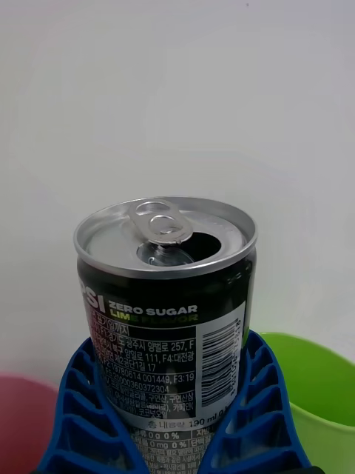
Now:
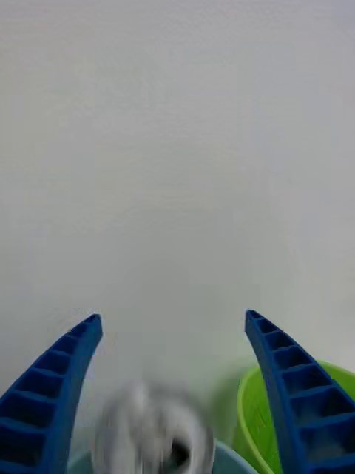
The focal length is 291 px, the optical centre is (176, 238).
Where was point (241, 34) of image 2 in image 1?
[269, 101]
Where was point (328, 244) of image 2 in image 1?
[319, 252]
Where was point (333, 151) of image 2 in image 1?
[326, 183]
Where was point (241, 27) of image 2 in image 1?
[269, 97]
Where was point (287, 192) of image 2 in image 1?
[291, 206]
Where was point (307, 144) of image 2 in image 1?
[307, 174]
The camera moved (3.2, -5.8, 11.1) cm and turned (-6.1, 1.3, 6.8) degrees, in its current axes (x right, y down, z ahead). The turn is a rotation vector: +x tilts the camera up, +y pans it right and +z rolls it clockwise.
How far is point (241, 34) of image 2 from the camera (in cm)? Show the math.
Same point in image 1: (269, 101)
Lens distortion: small
With the camera's turn undone = (269, 101) rotated by (6.1, -1.3, -6.8) degrees = (248, 52)
Disparity in y = 52 − 34 = 18 px
Pixels from centre = 52 − 238 = -186 px
Depth = (focal length × move down − pixels from centre × move ahead) / disparity = (291 × (-5.8) − (-186) × 11.1) / 18 = (-1687.8 − (-2064.6)) / 18 = 376.8 / 18 = 20.9 cm
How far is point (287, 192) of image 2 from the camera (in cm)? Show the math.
Same point in image 1: (291, 206)
Lens distortion: small
With the camera's turn undone = (291, 206) rotated by (6.1, -1.3, -6.8) degrees = (279, 161)
Disparity in y = 161 − 192 = -31 px
Pixels from centre = 161 − 238 = -77 px
Depth = (focal length × move down − pixels from centre × move ahead) / disparity = (291 × (-5.8) − (-77) × 11.1) / (-31) = (-1687.8 − (-854.7)) / (-31) = -833.1 / (-31) = 26.9 cm
